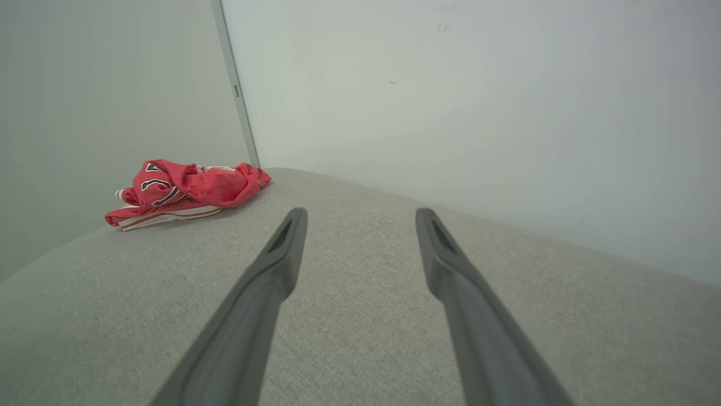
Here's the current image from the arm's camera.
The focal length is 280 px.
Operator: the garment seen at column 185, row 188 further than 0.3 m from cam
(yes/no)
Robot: Yes.
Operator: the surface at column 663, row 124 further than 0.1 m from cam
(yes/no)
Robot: Yes.
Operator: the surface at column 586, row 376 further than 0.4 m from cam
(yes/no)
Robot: No.
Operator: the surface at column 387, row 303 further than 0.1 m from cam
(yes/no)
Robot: Yes.
